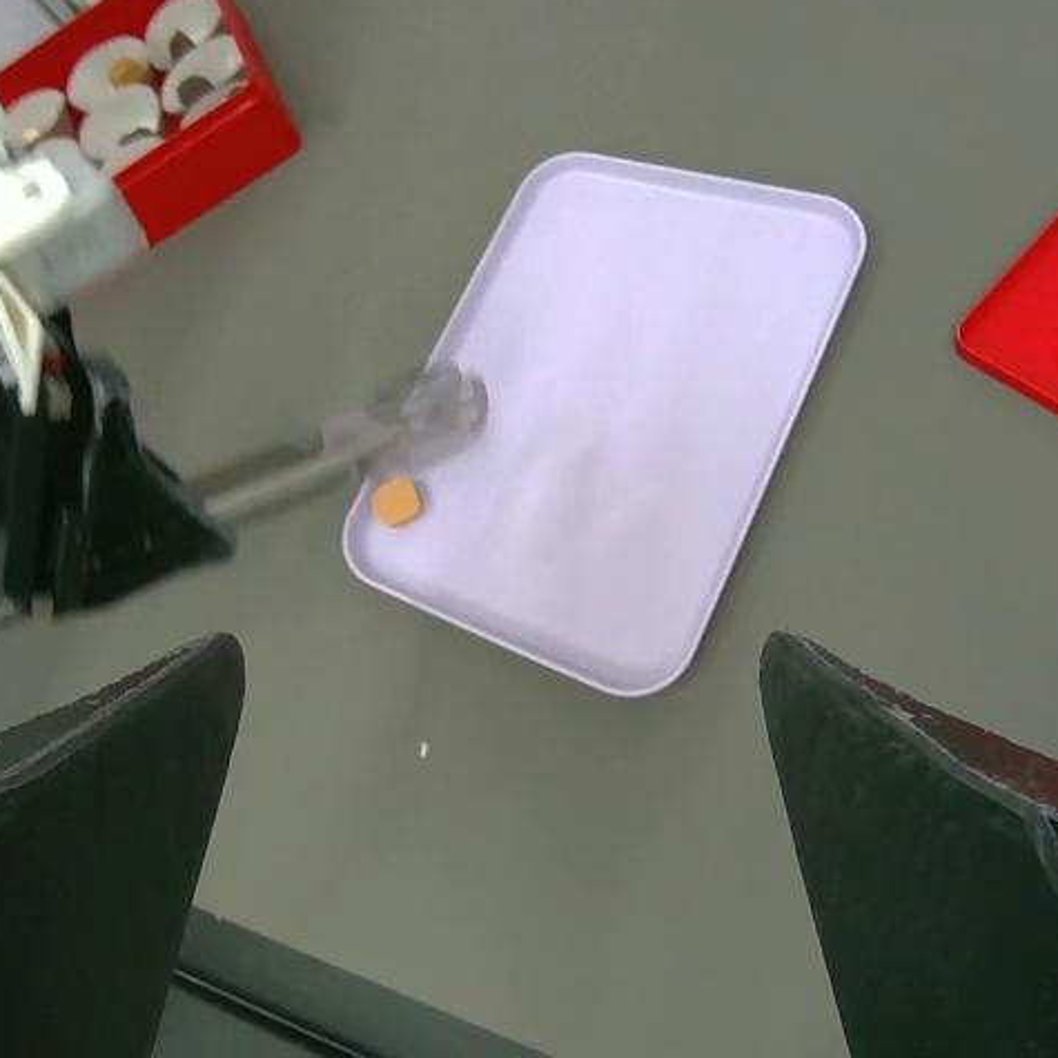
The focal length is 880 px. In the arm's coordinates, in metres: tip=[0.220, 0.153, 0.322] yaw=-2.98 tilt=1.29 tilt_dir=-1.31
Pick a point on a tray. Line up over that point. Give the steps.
Tray: pixel (647, 312)
Spot straight below the gripper: (706, 809)
Gap right in the picture ≈ -0.012 m
Gap up in the picture ≈ 0.282 m
Picture right, in the arm's axes = (cos(yaw), sin(yaw)) = (cos(-2.98), sin(-2.98)) = (-0.987, -0.161)
Picture up, in the arm's axes = (-sin(yaw), cos(yaw)) = (0.161, -0.987)
Move = gap right × picture right + gap up × picture up = -0.012 × (-0.987, -0.161) + 0.282 × (0.161, -0.987) = (0.057, -0.276) m
Target = tip + move = (0.220, 0.153) + (0.057, -0.276) = (0.277, -0.123) m
Distance to move = √(0.057² + (-0.276)²) = 0.282 m
Lined up before the move (within 0.02 m)? 0.282 ≥ 0.02, so no
